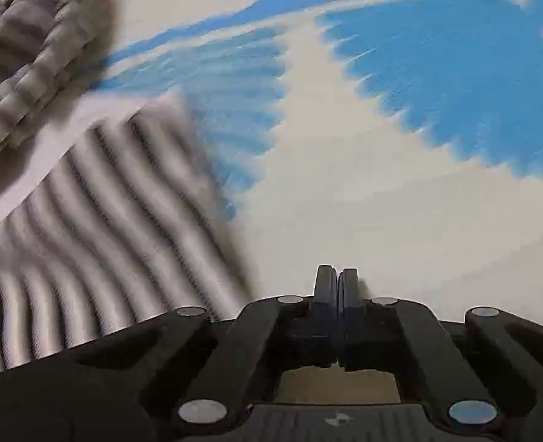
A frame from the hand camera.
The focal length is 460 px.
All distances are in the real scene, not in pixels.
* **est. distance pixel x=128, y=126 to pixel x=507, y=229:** 16.9 centimeters
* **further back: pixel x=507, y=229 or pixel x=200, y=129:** pixel x=200, y=129
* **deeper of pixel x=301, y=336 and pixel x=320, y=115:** pixel x=320, y=115
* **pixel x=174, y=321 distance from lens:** 9.3 centimeters
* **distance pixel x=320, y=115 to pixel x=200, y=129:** 5.9 centimeters
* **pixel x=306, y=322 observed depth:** 10.4 centimeters
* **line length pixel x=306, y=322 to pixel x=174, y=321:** 3.0 centimeters
